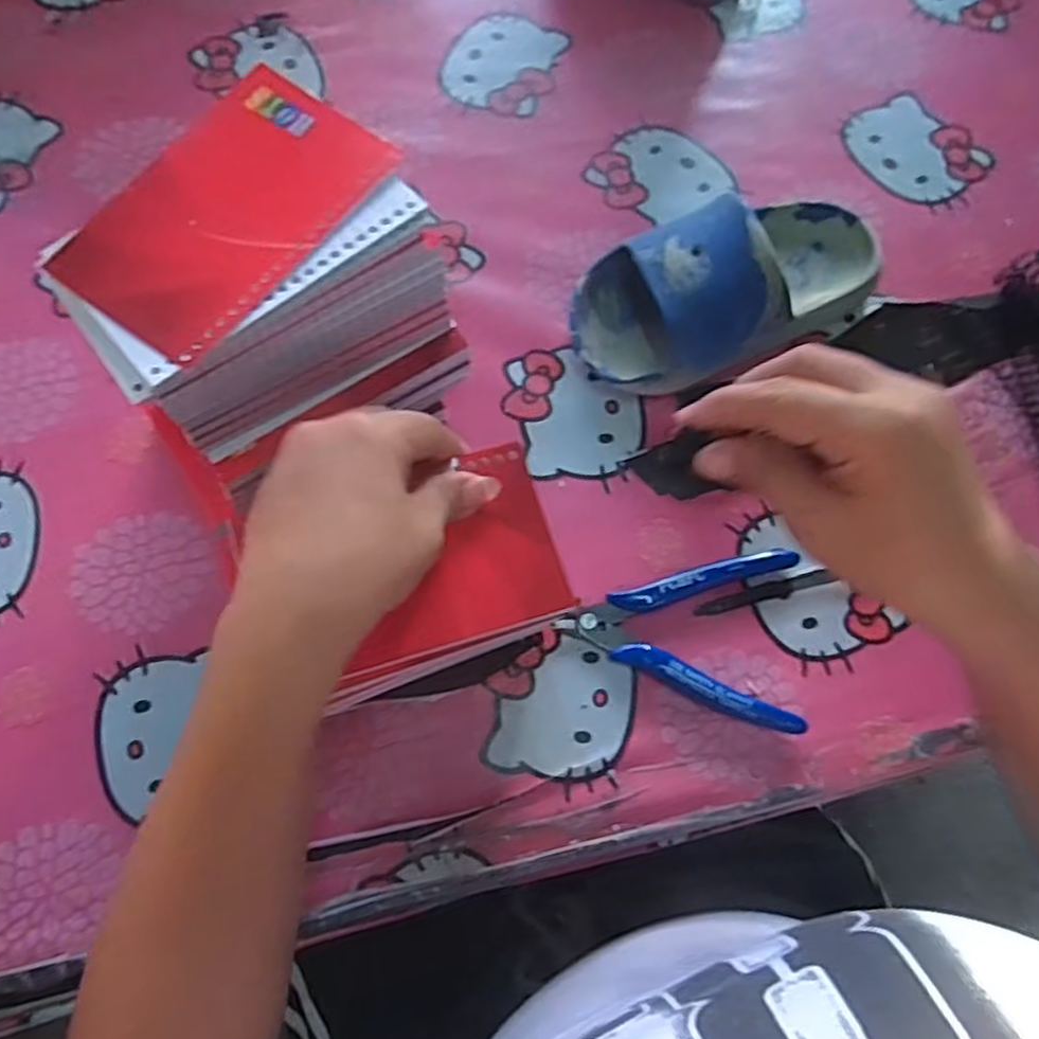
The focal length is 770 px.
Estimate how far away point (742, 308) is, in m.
0.375
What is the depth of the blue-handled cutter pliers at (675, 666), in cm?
37.0
